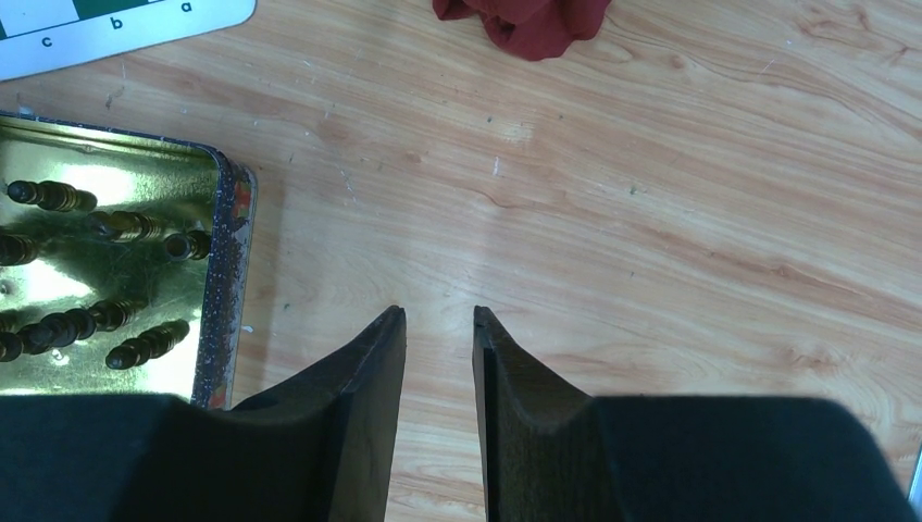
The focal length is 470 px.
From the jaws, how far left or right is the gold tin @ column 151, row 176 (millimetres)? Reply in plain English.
The left-right offset of the gold tin with respect to the end effector is 165 mm left.
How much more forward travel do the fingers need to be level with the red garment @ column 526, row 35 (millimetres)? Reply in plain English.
Counting only the direction the gripper points, the red garment is ahead of the jaw tips by 185 mm.
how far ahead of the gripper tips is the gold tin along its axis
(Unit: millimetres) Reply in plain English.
Measured along the approach axis, the fingertips are short of the gold tin by 120 mm.
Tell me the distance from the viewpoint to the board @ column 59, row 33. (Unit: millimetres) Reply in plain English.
In this image, the depth of the board is roughly 252 mm.
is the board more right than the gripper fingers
Nope
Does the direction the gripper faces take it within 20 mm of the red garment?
Nope
